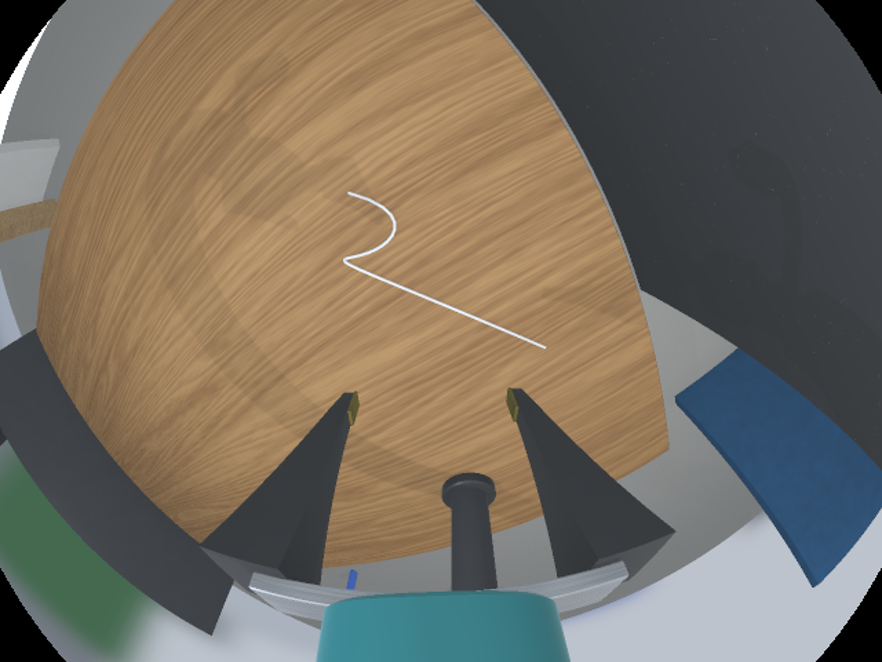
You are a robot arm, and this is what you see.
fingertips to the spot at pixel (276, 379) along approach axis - 215 millimeters
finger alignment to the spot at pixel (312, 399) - Left 171 millimeters / down 156 millimeters
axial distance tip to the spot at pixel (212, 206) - 222 millimeters
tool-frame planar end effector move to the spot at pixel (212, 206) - Left 283 millimeters / up 123 millimeters
